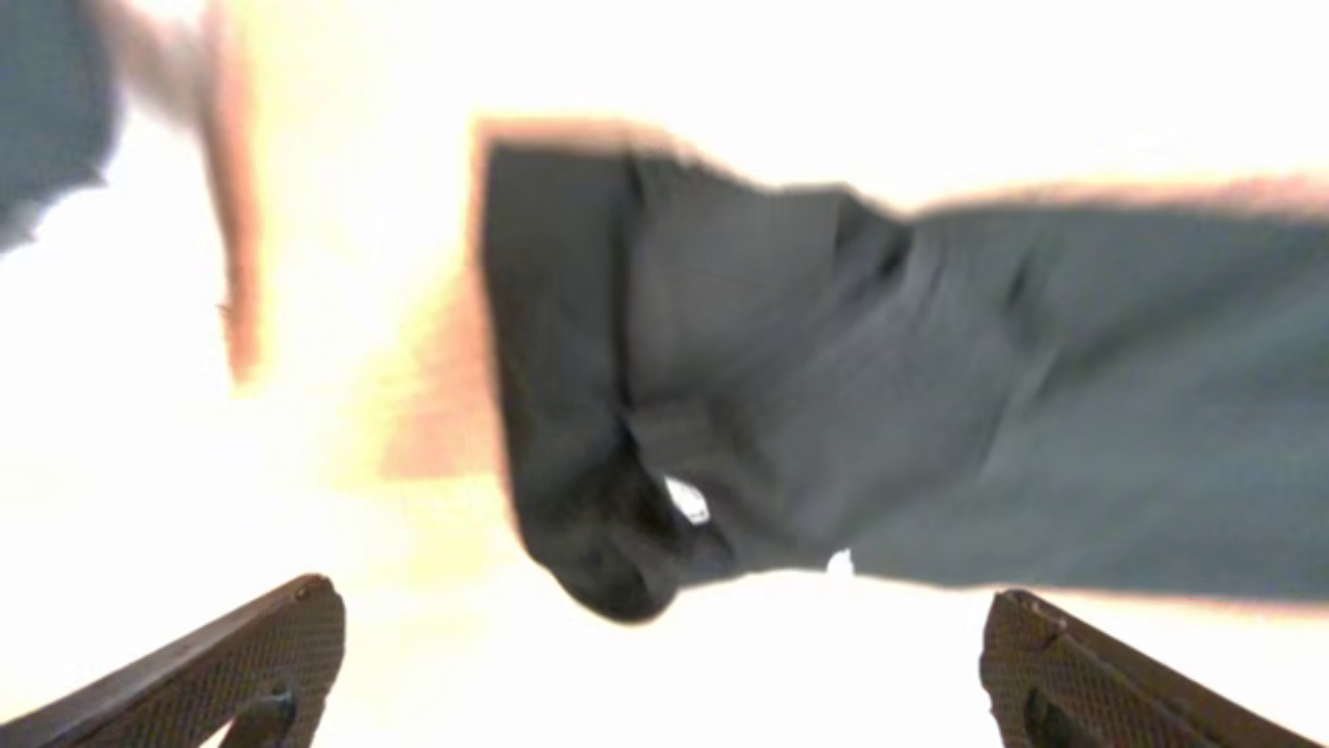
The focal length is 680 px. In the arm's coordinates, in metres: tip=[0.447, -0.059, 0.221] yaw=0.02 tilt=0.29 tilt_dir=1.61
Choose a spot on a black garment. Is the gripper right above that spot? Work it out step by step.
Black garment: pixel (993, 393)
Spot straight below the gripper: (667, 364)
Error right in the image: about 0.157 m
Error up in the image: about -0.013 m
Image right, in the arm's axes = (cos(yaw), sin(yaw)) = (cos(0.02), sin(0.02)) = (1.000, 0.020)
Image up, in the arm's axes = (-sin(yaw), cos(yaw)) = (-0.020, 1.000)
Move = error right * image right + error up * image up = 0.157 * (1.000, 0.020) + (-0.013) * (-0.020, 1.000) = (0.157, -0.010) m
Goal = tip + move = (0.447, -0.059) + (0.157, -0.010) = (0.604, -0.069) m
Distance to move = sqrt(0.157^2 + (-0.010)^2) = 0.157 m
Lined up (within 0.02 m)? 0.157 >= 0.02, so no
